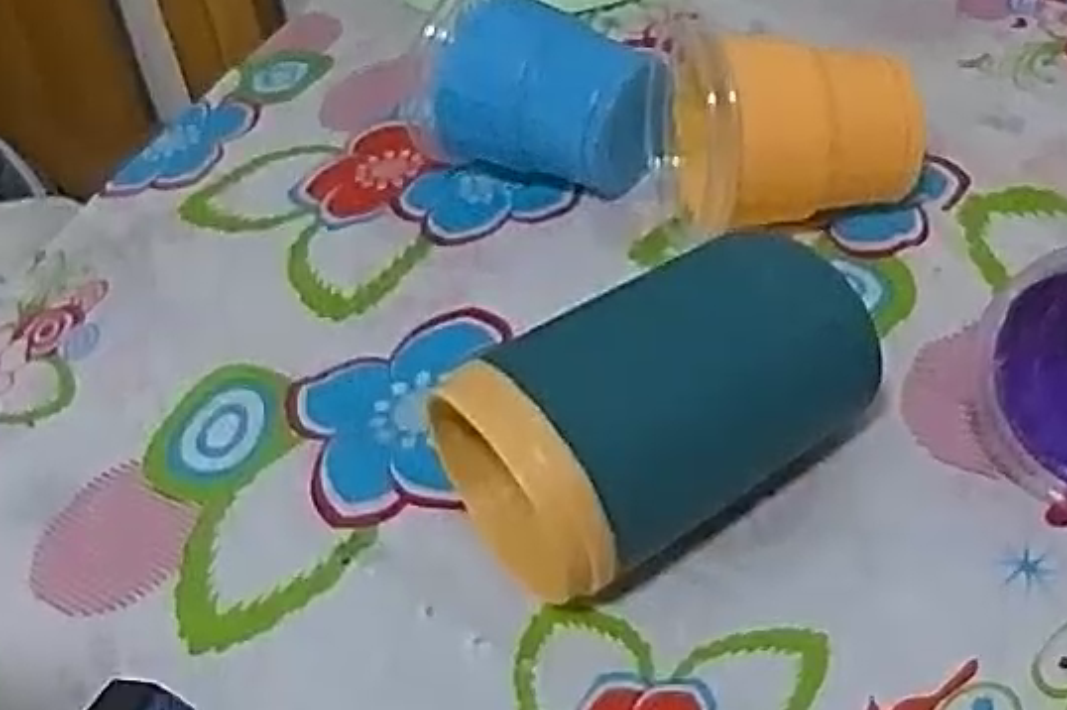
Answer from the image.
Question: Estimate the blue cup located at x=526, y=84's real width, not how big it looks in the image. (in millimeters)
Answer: 61

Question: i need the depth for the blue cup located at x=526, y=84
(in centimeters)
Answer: 42.2

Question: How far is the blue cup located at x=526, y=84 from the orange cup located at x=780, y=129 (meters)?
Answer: 0.100

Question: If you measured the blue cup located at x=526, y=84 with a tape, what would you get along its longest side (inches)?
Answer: 3.5

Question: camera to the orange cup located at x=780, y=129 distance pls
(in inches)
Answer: 14.9

